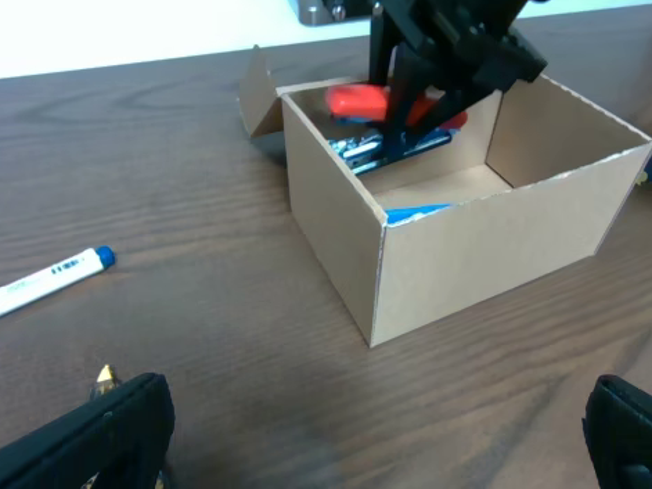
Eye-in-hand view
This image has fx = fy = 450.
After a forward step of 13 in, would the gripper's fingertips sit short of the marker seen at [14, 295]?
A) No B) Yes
A) No
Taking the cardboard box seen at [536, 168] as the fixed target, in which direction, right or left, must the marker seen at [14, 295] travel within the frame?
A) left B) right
B) right
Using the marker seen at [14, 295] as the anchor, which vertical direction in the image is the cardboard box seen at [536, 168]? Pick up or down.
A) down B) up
B) up
